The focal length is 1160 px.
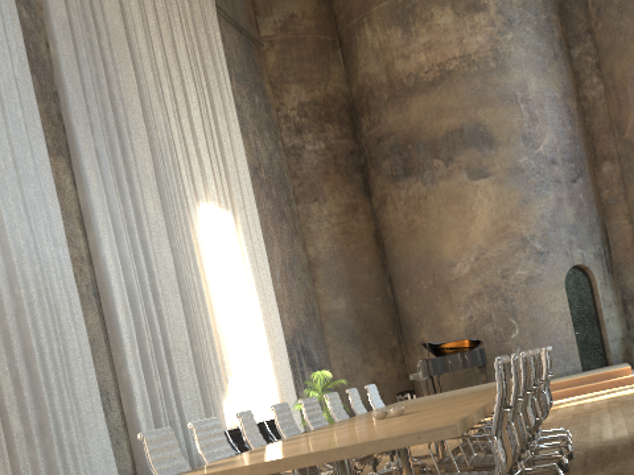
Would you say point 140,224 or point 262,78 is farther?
point 262,78

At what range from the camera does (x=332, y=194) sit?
26.5 metres

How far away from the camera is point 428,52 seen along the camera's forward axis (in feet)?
83.7

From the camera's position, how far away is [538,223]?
24.9m

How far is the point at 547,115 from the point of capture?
25.5m

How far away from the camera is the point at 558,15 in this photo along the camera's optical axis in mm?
26532

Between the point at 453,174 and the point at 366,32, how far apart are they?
12.6 ft

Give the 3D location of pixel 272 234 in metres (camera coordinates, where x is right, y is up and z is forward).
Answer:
(-0.88, 0.05, 23.51)

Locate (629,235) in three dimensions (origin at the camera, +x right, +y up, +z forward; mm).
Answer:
(6966, 35, 26086)

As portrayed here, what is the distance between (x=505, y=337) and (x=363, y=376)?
3.37m

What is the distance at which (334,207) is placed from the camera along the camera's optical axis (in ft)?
86.9

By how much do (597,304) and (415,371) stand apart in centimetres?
431

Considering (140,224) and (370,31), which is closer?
(140,224)

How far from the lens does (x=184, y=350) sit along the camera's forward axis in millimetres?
16410

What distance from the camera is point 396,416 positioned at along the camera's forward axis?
7.96m

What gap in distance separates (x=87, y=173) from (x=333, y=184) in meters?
12.3

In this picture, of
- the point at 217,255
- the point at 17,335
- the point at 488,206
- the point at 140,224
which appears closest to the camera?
the point at 17,335

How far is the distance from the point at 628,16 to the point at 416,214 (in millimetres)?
5999

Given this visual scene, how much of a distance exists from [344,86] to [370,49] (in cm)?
146

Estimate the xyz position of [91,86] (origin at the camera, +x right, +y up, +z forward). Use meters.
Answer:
(-2.90, 1.91, 15.53)

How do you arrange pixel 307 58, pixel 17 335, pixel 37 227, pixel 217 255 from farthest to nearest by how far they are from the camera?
pixel 307 58, pixel 217 255, pixel 37 227, pixel 17 335

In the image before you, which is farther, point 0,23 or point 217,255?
point 217,255

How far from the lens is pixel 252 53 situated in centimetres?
2557
